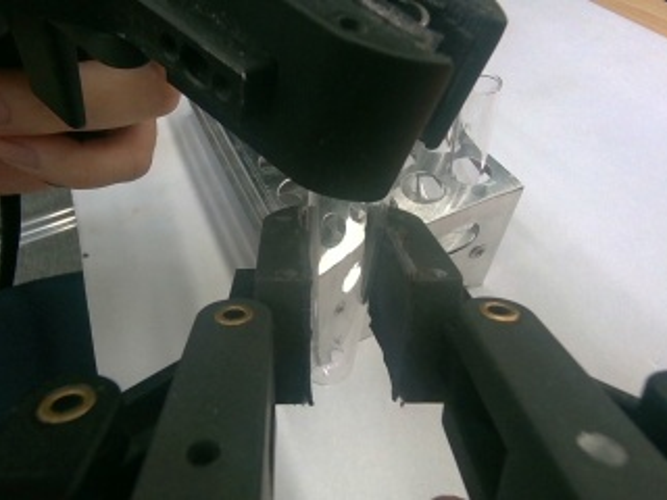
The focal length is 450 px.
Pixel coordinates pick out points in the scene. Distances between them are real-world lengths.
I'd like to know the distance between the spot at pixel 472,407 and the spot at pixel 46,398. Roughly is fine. About 0.06 m.
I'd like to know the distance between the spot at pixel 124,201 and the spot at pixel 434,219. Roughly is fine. About 0.22 m.
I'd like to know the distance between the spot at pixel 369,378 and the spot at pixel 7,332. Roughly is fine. About 0.25 m.
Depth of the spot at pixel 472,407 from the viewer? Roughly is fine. Close to 0.07 m.
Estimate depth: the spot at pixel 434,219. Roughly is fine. I'd say 0.18 m.
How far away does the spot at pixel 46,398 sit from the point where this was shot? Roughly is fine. I'd say 0.06 m.
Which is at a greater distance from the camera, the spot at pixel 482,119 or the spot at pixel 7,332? The spot at pixel 7,332 is the farther one.
